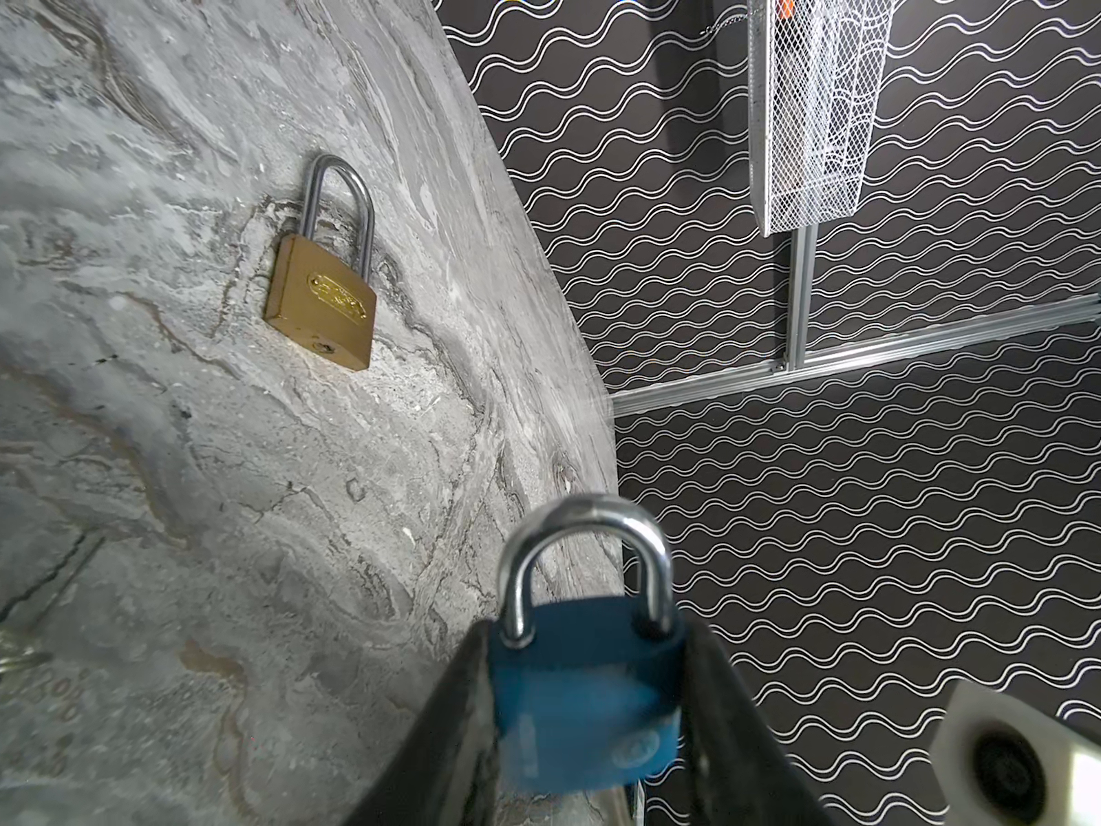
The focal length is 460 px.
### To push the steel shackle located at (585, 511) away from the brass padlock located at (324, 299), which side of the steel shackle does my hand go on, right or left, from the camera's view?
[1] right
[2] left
2

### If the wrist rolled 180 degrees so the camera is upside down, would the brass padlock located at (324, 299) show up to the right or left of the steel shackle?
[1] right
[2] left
1

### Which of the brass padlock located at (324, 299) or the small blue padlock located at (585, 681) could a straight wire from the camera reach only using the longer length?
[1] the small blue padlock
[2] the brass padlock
2

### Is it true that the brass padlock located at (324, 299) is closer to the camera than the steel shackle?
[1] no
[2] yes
1

